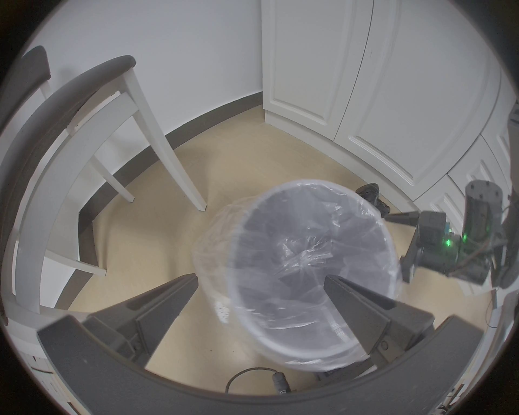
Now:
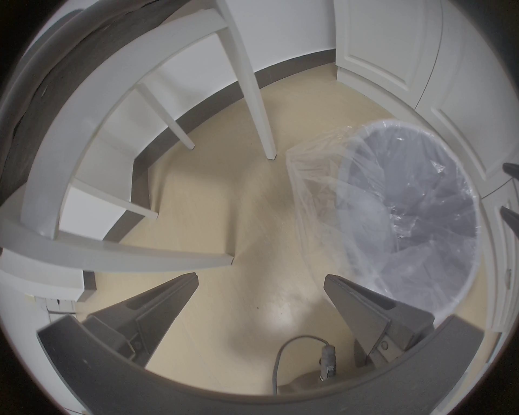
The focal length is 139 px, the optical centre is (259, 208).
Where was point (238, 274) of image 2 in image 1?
[187, 323]
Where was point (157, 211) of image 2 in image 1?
[105, 268]
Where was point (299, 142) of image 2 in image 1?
[227, 191]
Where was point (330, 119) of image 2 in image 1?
[256, 163]
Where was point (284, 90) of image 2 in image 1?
[216, 137]
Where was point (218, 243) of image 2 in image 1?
hidden
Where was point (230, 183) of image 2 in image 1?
[168, 238]
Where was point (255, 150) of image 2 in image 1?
[188, 202]
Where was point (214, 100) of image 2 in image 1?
[151, 151]
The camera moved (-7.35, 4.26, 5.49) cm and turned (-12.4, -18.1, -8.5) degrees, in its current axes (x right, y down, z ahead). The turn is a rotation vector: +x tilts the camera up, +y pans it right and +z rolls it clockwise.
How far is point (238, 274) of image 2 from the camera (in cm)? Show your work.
In image 1: (187, 323)
Lens distortion: too large to triangulate
Estimated depth ≈ 34.4 cm
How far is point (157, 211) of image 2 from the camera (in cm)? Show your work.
In image 1: (105, 268)
Lens distortion: too large to triangulate
Estimated depth ≈ 49.0 cm
